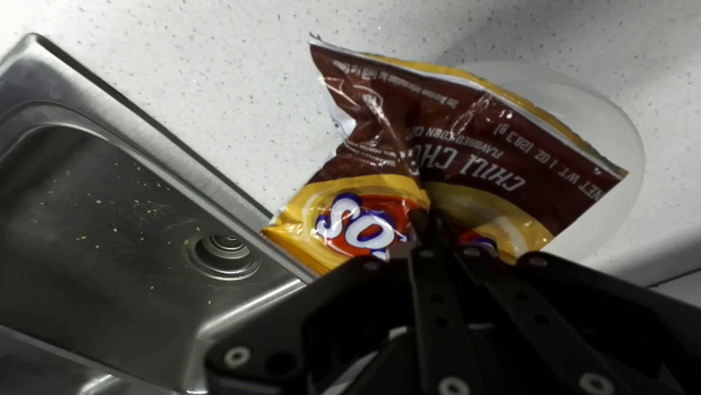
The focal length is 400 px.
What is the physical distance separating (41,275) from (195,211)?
234mm

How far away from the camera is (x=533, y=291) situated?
0.333 feet

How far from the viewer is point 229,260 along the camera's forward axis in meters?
0.533

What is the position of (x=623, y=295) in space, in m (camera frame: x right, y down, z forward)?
(0.070, 0.025, 0.105)

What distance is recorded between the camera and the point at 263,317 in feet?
0.329

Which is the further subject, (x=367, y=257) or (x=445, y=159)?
(x=445, y=159)

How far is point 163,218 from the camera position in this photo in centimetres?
44.3

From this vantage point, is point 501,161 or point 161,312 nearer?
point 501,161

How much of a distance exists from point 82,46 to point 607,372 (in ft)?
1.127

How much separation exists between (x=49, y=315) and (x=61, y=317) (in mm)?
13

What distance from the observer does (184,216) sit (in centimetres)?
44.4

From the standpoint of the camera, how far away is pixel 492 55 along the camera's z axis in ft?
0.956

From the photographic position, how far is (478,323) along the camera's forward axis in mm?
107

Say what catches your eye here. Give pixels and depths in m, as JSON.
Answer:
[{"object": "sink", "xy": [148, 145], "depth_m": 0.336}]

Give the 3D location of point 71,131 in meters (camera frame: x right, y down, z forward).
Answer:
(-0.234, -0.055, 0.333)

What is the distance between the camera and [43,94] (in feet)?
0.988

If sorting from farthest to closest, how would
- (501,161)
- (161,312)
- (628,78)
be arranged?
1. (161,312)
2. (628,78)
3. (501,161)

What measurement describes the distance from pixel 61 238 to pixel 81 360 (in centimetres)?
18.0
